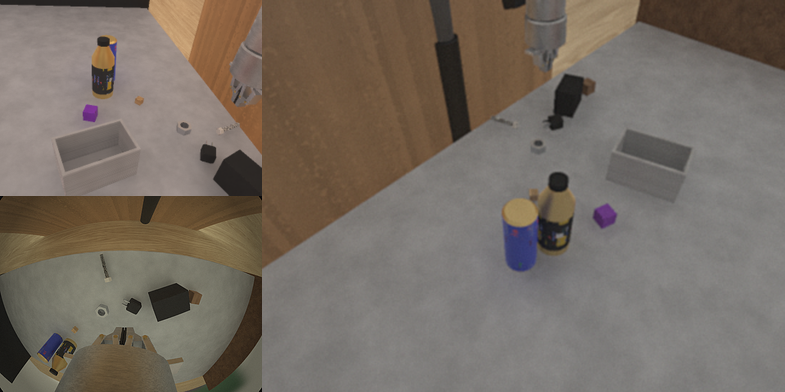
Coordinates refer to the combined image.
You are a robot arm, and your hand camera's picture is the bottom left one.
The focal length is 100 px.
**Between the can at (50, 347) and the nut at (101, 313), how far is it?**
26 cm.

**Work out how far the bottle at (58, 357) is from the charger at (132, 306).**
31 cm.

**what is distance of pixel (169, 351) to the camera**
33 cm.

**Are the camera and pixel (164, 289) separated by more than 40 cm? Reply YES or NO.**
NO.

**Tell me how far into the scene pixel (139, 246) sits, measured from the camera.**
80 cm.

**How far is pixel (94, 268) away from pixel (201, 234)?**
108 cm.

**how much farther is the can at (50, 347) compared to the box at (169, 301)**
6 cm.

